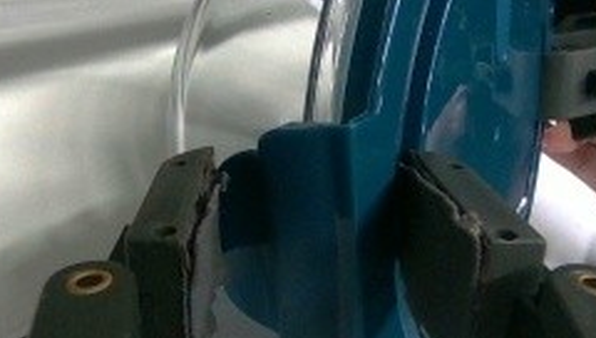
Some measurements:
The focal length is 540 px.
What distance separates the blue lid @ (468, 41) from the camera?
6 inches
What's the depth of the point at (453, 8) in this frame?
5 inches
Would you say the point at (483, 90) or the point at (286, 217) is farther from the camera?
the point at (483, 90)
